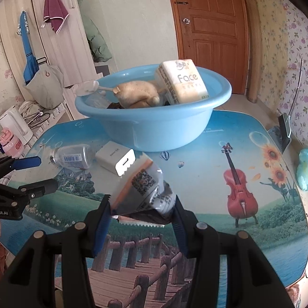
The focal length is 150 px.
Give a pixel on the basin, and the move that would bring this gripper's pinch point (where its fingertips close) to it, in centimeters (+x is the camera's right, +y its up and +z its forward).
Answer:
[154,133], offset (1.1, 6.6, 4.2)

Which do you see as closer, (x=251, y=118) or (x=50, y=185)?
(x=50, y=185)

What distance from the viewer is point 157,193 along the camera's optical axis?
0.097m

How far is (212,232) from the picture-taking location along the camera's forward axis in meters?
0.068

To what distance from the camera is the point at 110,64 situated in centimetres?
130.9

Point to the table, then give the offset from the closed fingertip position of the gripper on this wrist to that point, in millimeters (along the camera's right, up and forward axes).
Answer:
(202, 166), offset (78, 25, 68)

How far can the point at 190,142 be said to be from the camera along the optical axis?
231mm

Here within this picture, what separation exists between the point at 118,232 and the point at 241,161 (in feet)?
0.639

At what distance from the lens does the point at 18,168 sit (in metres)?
0.159

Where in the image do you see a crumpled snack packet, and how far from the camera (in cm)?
[143,192], 9.7 cm

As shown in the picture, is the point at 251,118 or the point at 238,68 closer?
the point at 251,118

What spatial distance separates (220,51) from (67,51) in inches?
57.50

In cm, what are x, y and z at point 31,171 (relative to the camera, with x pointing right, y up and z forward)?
(-25.3, -3.4, 22.3)

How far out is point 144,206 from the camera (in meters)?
0.094

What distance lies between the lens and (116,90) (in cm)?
12.8

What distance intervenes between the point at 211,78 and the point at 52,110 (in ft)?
3.104

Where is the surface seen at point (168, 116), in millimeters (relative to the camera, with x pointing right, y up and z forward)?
(13, 34, 128)

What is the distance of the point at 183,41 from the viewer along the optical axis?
1142 mm

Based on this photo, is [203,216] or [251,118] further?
[251,118]

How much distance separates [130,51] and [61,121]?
100.0 centimetres
